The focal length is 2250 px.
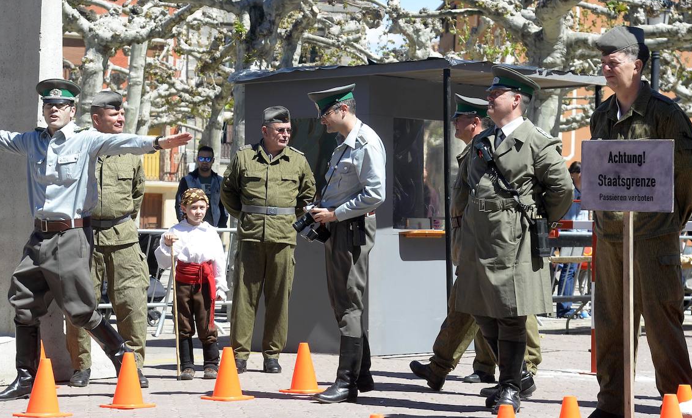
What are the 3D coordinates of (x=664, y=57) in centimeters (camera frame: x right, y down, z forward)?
(774, -367, 5473)

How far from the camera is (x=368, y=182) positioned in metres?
14.8

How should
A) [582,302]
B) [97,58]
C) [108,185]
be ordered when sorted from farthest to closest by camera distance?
1. [97,58]
2. [582,302]
3. [108,185]

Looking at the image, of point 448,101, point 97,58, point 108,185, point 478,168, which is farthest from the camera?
point 97,58

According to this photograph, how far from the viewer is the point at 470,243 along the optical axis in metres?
13.5

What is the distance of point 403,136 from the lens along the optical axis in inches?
810

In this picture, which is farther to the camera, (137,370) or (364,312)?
(364,312)

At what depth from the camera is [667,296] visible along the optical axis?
12.1m

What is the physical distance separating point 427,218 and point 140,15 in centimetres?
2372

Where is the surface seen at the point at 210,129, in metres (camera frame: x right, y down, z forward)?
(-3.94, -2.33, 65.55)

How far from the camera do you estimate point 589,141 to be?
11106 millimetres

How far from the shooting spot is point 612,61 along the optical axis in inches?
483

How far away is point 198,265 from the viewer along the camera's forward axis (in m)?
17.8

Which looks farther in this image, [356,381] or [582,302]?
[582,302]

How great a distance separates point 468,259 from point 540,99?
2124 cm

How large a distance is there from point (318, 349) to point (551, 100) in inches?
814

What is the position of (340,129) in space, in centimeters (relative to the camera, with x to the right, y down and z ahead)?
(-4, -54, 1529)

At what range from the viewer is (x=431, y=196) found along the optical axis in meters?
21.1

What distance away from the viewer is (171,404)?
1491 cm

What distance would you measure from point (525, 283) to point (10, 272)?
15.7 ft

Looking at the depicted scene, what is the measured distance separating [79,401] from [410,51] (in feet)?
139

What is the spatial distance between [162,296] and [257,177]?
8102 mm

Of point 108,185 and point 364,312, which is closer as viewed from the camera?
point 108,185
